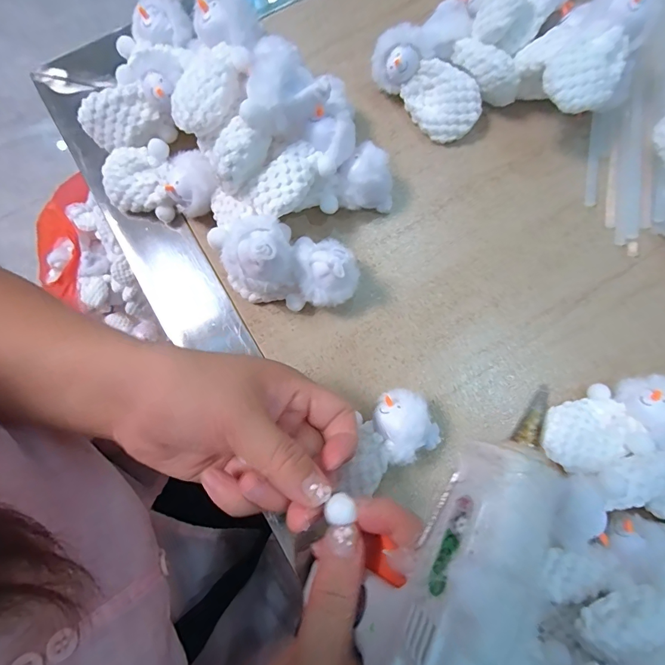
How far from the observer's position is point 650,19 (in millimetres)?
242

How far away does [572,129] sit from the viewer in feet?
0.98

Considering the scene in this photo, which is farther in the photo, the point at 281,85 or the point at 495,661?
the point at 281,85

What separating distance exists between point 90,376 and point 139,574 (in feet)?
0.34

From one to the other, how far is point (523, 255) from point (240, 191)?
19.9 cm

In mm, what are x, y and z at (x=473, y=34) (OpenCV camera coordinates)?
(97, -206, 271)

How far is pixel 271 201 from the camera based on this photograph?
0.23 meters

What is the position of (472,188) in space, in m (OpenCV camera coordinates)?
(0.103, -0.106, 0.289)

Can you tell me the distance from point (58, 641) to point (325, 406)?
0.15 metres

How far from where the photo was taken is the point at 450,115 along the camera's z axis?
0.28 meters

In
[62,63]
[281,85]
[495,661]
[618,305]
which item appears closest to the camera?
[495,661]

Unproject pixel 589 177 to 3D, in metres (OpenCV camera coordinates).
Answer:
(0.190, -0.115, 0.290)

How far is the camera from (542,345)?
271 millimetres

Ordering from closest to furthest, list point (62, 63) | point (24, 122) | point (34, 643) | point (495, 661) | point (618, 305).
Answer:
point (495, 661)
point (34, 643)
point (618, 305)
point (62, 63)
point (24, 122)

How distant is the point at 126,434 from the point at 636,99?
400 millimetres

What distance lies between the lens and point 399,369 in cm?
26.7

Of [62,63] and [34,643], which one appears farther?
[62,63]

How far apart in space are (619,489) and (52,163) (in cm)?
135.7

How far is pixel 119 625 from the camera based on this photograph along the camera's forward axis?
0.18m

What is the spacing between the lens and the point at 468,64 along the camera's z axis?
273 mm

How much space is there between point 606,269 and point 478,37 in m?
0.18

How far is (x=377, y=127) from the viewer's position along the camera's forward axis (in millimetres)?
300

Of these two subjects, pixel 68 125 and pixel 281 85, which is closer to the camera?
pixel 281 85
